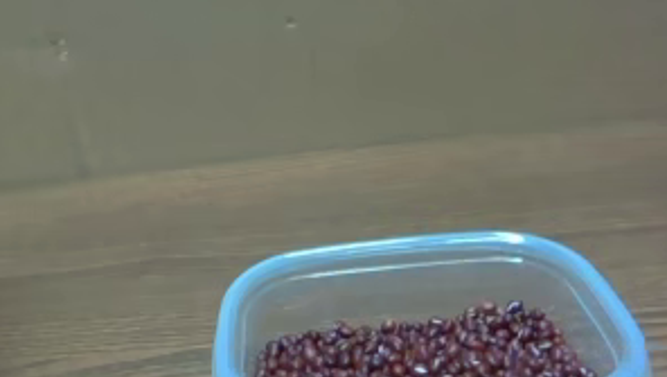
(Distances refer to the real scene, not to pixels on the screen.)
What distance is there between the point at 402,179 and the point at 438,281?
0.228 m

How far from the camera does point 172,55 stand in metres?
0.589

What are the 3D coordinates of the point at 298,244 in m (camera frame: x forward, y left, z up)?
(0.501, 0.025, -0.038)

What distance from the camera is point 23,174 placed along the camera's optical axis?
62.2cm

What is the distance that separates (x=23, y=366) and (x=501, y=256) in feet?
0.873

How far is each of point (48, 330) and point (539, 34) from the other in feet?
1.419

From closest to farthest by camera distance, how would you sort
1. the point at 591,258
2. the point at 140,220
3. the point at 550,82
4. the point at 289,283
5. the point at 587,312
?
the point at 587,312 < the point at 289,283 < the point at 591,258 < the point at 140,220 < the point at 550,82

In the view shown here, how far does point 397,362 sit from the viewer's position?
31.4 centimetres

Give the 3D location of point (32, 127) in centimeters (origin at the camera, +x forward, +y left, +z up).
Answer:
(60.5, 26.2, 5.3)

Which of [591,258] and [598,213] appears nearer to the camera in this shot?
[591,258]

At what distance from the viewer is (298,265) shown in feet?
1.138

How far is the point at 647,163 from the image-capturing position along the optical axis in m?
0.568

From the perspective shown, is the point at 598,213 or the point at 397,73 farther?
the point at 397,73

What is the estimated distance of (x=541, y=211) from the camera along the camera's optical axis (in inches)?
20.32

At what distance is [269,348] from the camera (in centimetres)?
33.5

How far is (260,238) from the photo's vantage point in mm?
510

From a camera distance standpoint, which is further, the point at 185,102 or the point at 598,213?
the point at 185,102

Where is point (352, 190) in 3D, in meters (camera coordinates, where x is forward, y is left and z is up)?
(0.564, -0.012, -0.002)

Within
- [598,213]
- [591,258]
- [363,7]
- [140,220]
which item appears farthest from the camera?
[363,7]

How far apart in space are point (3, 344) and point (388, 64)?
1.195 feet

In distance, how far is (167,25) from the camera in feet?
1.899

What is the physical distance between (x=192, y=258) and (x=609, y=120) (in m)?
0.365

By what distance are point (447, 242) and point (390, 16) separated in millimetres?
289
